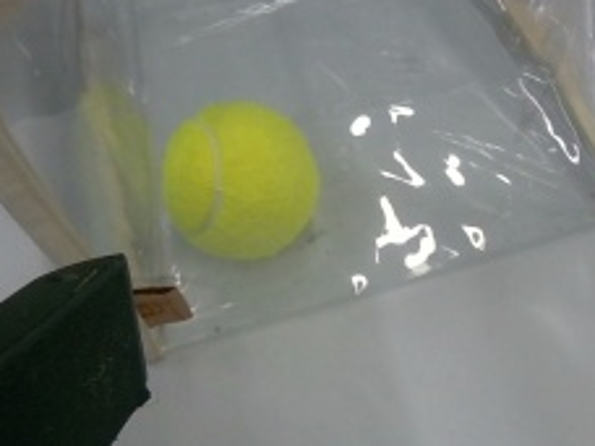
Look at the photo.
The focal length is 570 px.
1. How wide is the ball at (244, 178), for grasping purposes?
Around 6.4 centimetres.
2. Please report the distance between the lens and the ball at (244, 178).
Around 22.1 centimetres.
